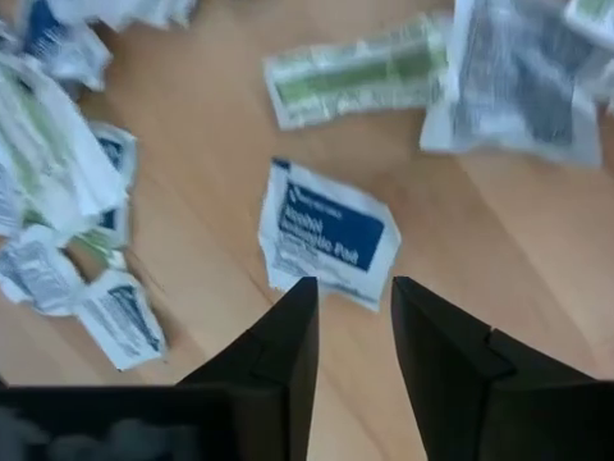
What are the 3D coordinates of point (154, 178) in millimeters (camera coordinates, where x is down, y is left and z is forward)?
(-21, 62, 170)

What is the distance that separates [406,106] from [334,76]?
0.025 m

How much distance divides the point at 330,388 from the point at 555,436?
0.504 ft

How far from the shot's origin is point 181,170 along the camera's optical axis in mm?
165

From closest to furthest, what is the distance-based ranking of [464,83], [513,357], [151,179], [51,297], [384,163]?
1. [513,357]
2. [464,83]
3. [384,163]
4. [151,179]
5. [51,297]

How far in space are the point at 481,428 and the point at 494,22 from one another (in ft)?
0.344

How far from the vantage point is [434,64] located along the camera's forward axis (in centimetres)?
12.1

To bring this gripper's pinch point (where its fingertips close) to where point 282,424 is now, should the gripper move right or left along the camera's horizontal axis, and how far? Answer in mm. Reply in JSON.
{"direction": "left", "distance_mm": 18}

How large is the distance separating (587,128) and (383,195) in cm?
6.3

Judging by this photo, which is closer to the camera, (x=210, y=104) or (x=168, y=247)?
(x=210, y=104)

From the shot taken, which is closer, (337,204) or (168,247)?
(337,204)

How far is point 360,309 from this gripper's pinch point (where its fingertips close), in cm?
6.0

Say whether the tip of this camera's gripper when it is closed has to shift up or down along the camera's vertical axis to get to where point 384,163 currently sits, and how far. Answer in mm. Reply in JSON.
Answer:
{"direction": "up", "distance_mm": 41}

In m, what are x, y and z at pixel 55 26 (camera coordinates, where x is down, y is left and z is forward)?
(-0.071, 0.087, 0.146)

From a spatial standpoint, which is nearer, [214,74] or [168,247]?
[214,74]

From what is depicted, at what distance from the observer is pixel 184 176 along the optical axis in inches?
6.54

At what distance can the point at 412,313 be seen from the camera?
86 mm

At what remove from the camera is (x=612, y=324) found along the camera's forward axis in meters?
0.140

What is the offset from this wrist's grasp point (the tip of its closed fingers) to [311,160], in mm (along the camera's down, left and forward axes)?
(-43, 13, 39)

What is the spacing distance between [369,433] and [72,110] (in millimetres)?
184

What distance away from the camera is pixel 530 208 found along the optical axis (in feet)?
0.435

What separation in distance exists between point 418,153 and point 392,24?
0.040 metres

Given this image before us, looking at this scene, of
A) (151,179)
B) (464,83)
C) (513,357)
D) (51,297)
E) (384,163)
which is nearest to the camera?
(513,357)

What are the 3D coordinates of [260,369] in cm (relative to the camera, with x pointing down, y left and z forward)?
(2.1, 0.7, 6.2)

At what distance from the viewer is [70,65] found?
0.149m

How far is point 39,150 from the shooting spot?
16.0cm

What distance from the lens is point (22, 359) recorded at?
9.71 inches
